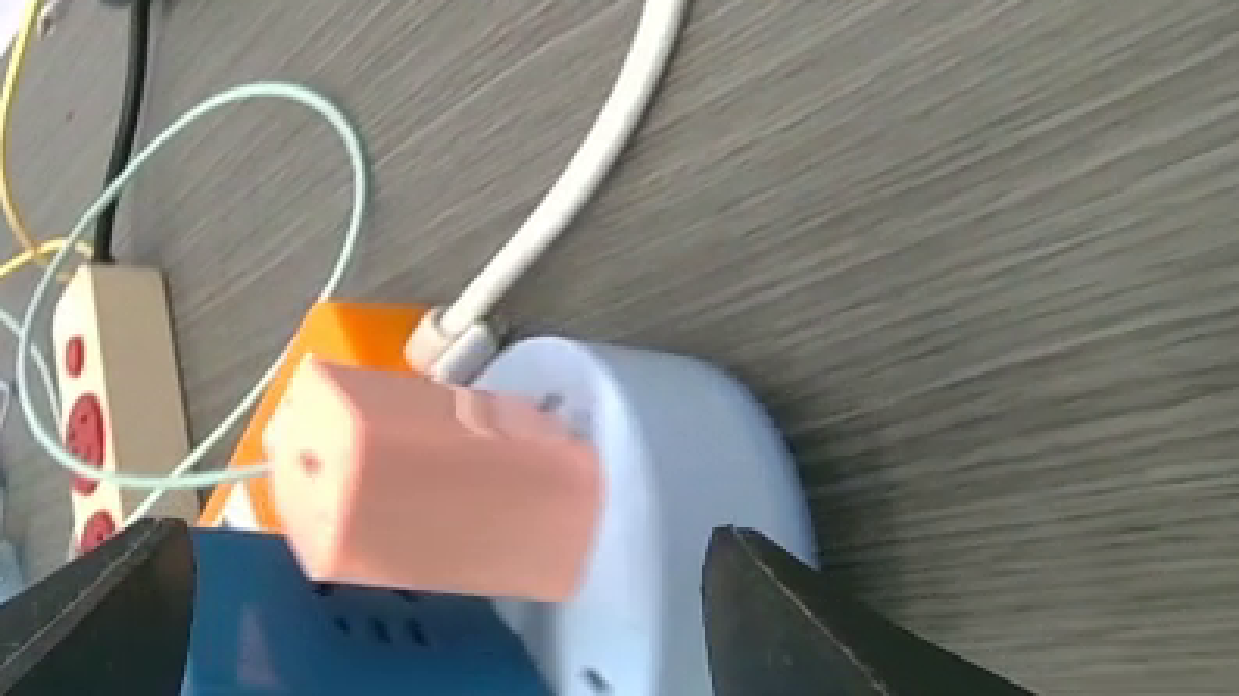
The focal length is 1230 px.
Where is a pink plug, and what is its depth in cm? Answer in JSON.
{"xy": [416, 482], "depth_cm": 17.9}
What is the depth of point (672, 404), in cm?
19.5
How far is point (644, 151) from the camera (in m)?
0.248
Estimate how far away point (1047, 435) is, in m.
0.176
